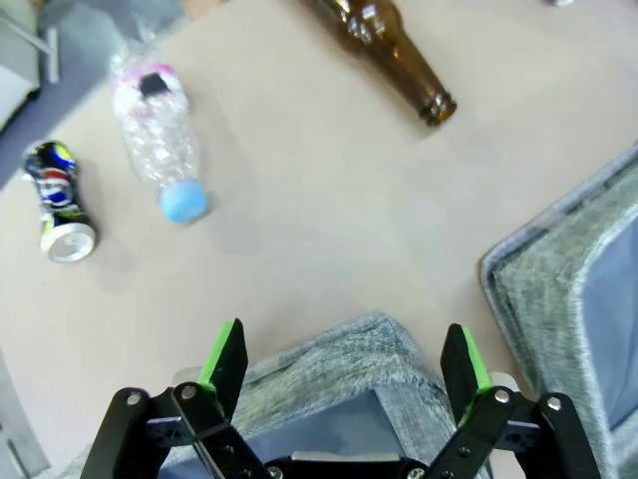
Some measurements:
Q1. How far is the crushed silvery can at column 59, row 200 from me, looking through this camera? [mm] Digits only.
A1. 253

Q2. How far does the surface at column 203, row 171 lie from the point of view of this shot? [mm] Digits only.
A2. 270

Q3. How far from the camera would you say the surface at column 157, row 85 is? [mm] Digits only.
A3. 236

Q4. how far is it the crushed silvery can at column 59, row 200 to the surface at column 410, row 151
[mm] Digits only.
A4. 290

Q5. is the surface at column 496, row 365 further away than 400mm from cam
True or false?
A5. false

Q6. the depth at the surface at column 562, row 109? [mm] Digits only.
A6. 232

